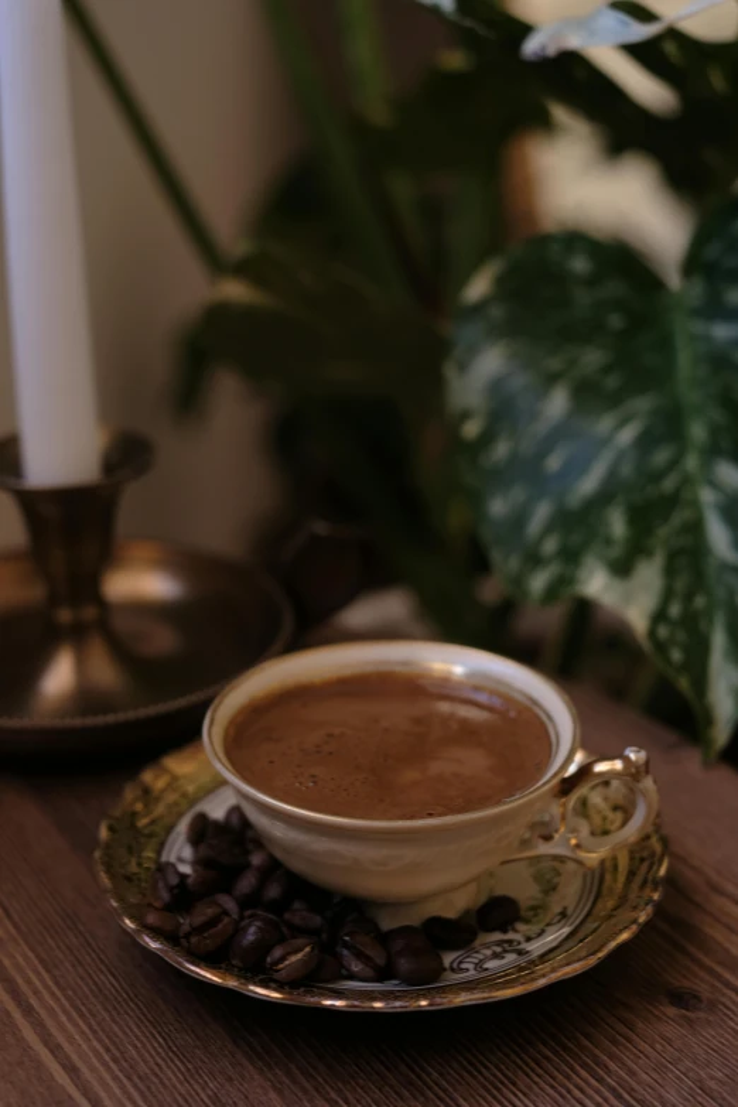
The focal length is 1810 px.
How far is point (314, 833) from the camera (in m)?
0.412
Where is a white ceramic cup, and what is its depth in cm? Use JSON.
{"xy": [433, 840], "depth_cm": 40.9}
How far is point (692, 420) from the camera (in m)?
0.522
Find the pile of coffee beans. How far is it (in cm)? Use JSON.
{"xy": [293, 916], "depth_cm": 43.1}
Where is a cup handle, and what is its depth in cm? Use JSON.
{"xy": [587, 781], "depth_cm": 43.1}
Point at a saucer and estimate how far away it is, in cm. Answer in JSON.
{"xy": [472, 971], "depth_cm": 42.0}
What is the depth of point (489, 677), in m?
0.475
